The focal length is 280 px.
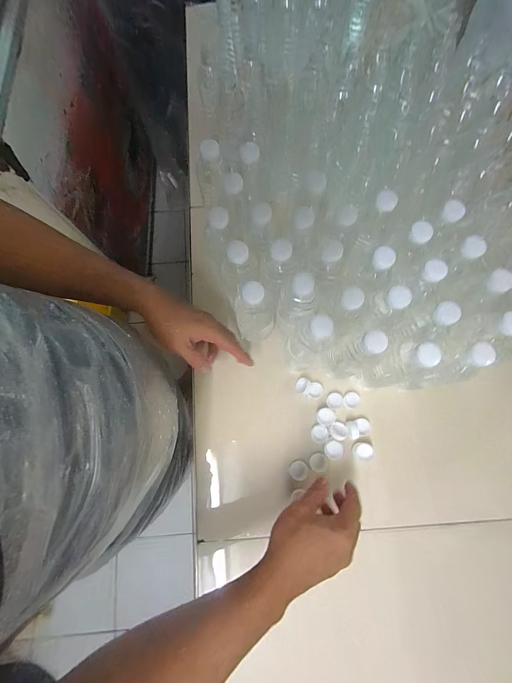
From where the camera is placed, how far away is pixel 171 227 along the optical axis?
1.51 m

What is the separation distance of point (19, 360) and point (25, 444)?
5.8 cm

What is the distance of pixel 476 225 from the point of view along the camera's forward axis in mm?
396

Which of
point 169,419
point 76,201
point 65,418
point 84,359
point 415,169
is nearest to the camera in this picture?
point 65,418

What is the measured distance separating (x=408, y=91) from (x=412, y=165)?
149 mm

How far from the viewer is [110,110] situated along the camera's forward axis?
1172 millimetres

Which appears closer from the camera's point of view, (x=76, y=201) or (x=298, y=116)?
(x=298, y=116)

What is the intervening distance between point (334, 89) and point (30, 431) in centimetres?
58.4

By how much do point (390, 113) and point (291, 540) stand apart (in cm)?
61.0

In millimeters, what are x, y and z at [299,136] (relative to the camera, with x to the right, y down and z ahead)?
(69, -324, 444)

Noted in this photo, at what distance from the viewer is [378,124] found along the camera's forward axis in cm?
43.7

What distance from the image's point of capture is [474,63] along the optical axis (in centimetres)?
44.8

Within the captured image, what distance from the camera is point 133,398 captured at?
0.879ft

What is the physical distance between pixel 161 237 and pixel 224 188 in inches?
50.47

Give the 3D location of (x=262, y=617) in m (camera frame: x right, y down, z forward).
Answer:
(0.006, 0.263, 0.269)

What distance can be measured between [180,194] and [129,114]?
36.0cm

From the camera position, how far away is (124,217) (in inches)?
55.63

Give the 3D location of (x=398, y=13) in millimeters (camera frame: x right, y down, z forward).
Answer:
(325, -751, 644)

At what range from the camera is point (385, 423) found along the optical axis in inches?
18.60

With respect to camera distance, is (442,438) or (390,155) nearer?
(390,155)

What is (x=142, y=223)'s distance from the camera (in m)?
1.46

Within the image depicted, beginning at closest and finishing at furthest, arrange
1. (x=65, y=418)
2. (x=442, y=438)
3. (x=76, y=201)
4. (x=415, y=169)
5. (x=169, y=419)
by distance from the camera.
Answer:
(x=65, y=418) < (x=169, y=419) < (x=415, y=169) < (x=442, y=438) < (x=76, y=201)

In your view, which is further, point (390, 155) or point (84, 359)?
point (390, 155)
